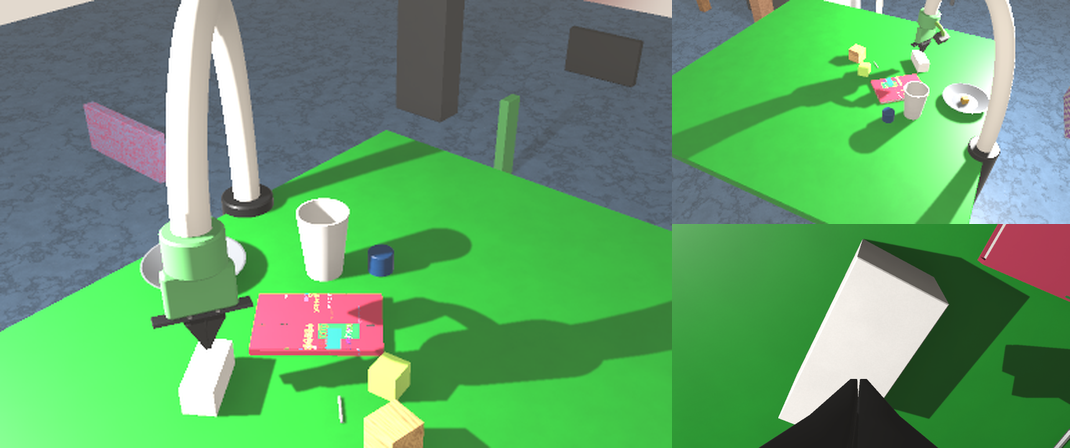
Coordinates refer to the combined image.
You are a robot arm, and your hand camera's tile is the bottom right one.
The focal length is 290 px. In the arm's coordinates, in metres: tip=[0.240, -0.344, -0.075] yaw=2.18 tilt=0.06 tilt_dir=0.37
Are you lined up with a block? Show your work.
Block: at (867, 330)
Going straight down, the gripper lands at: (862, 362)
Offset right in the image ≈ 0.002 m
Offset up in the image ≈ 0.017 m
Image right, in the arm's axes = (cos(yaw), sin(yaw)) = (cos(2.18), sin(2.18)) = (-0.572, 0.820)
Image up, in the arm's axes = (-sin(yaw), cos(yaw)) = (-0.820, -0.572)
Move = offset right × image right + offset up × image up = 0.002 × (-0.572, 0.820) + 0.017 × (-0.820, -0.572) = (-0.015, -0.008) m
Target = tip + move = (0.240, -0.344) + (-0.015, -0.008) = (0.225, -0.352) m
Distance to move = √((-0.015)² + (-0.008)²) = 0.017 m
Lined up (within 0.02 m)? 0.017 < 0.02, so yes
